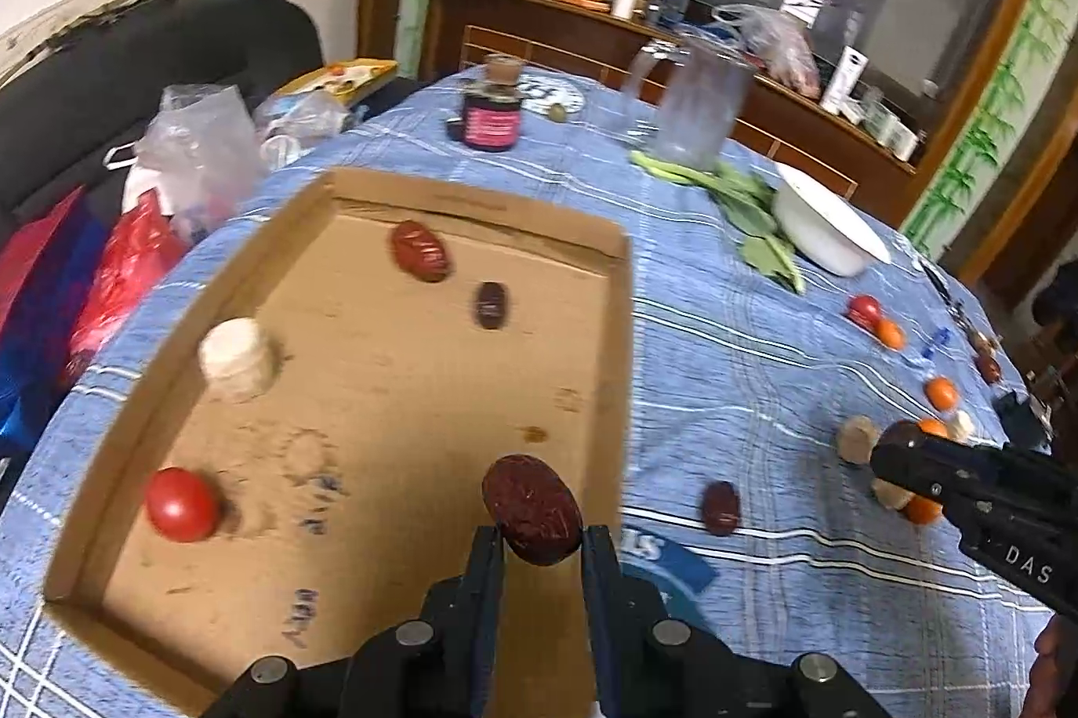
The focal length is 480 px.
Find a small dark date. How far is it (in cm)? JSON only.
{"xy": [530, 503], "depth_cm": 11.7}
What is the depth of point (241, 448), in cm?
18.4
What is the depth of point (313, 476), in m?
0.186
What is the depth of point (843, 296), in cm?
38.4
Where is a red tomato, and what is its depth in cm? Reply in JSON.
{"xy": [182, 507], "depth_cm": 14.1}
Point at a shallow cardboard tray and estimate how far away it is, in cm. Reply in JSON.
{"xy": [412, 397], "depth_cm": 21.9}
